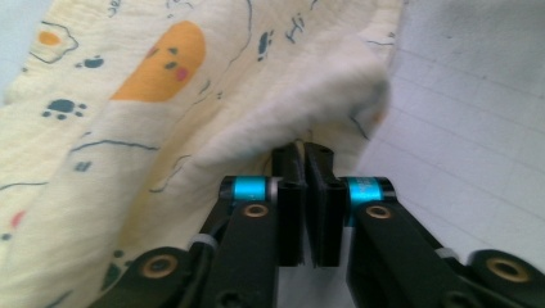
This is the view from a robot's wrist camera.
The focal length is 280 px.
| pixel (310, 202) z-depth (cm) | 8 |
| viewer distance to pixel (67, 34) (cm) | 19 |
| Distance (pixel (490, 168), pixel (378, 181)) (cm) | 7 |
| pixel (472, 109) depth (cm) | 13 |
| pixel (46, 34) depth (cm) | 19 |
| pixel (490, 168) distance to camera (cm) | 11 |
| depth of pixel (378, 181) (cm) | 8 |
